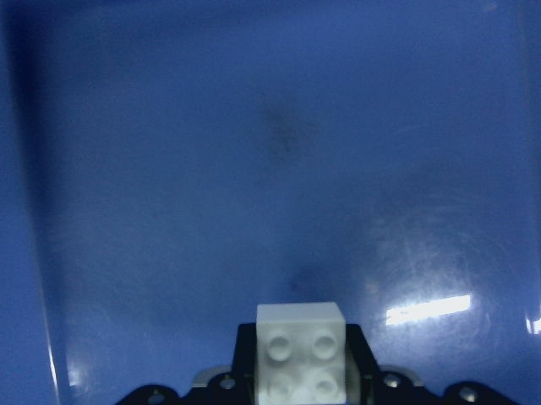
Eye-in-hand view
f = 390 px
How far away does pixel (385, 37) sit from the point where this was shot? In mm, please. 165
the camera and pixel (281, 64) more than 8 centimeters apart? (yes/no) Yes.
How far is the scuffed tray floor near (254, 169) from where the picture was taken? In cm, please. 16.6
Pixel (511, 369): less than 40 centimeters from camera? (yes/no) Yes.
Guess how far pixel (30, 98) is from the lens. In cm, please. 16.2
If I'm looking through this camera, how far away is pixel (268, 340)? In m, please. 0.137
